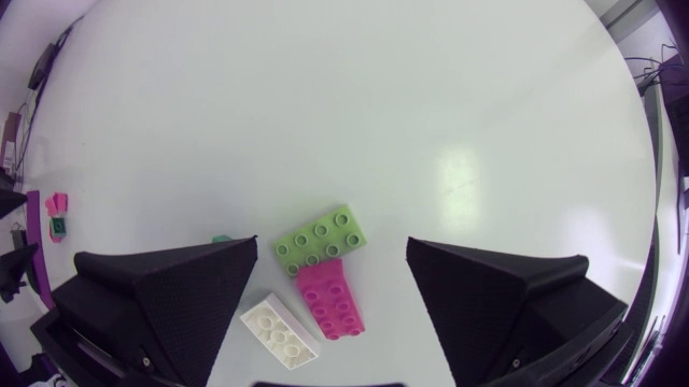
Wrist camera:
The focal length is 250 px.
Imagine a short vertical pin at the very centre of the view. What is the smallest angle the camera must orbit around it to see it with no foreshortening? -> Approx. 87°
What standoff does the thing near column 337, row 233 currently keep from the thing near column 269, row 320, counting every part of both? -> Approx. 22 mm
